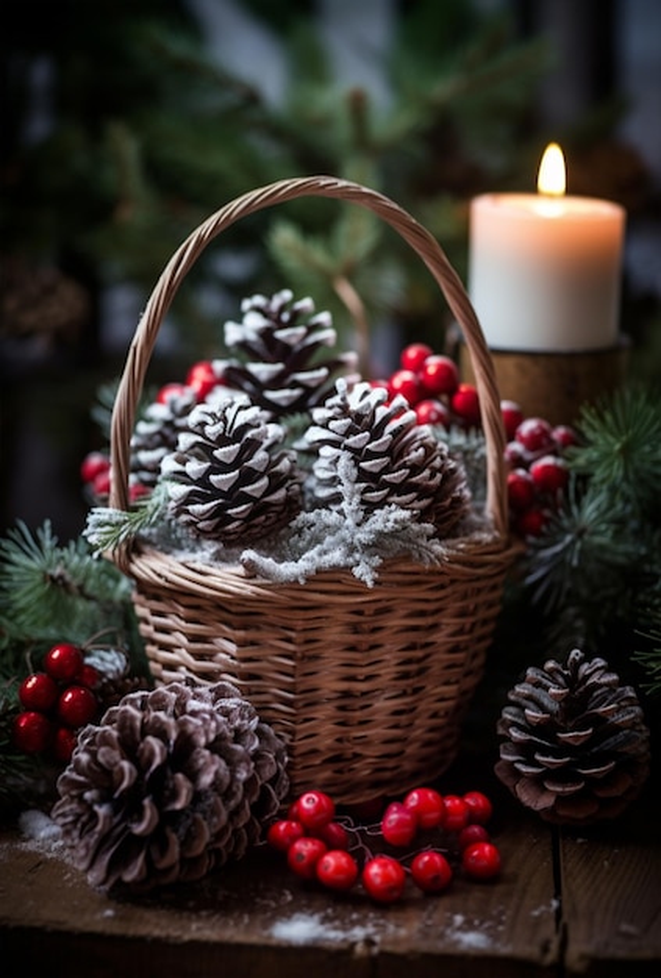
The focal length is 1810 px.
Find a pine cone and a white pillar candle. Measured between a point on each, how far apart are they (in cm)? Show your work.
Pine cone: at (171, 786), depth ≈ 76.3 cm
White pillar candle: at (546, 267), depth ≈ 97.0 cm
Difference in the image plane ≈ 30.5 cm
Depth difference = 97.0 - 76.3 = 20.7 cm
Distance = √(difference in the image plane² + depth difference²) = √(30.5² + 20.7²) = 36.9 cm
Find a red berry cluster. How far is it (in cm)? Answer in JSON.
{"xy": [396, 828], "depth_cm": 80.0}
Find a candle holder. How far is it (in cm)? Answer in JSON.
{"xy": [555, 378], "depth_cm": 97.3}
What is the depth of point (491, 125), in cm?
123.3
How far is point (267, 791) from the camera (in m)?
0.803
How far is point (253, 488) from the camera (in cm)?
80.1
